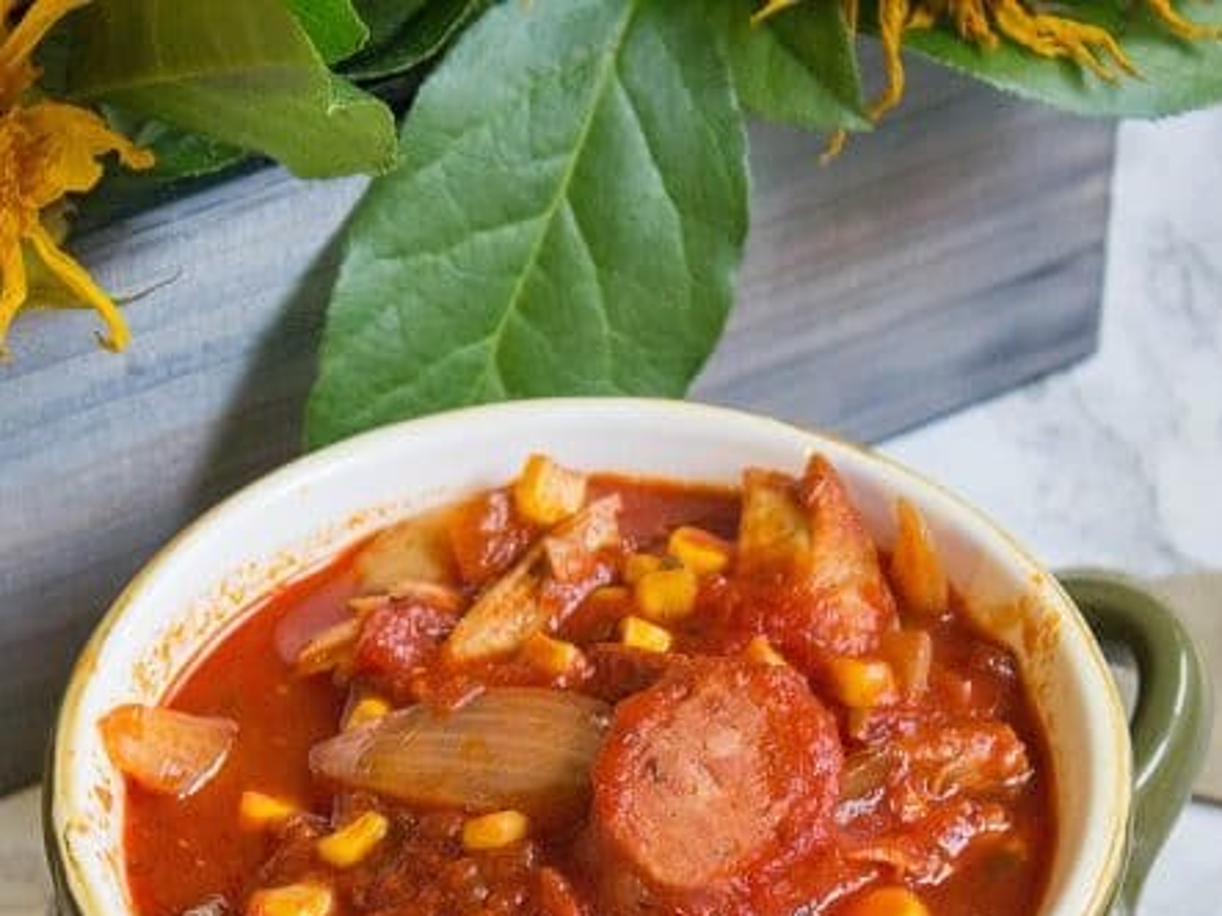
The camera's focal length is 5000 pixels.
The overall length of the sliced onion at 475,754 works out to 4.0 centimetres.
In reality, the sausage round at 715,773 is 3.4 centimetres wide.
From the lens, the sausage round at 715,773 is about 67.6 centimetres away.
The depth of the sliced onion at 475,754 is 69.3 centimetres.
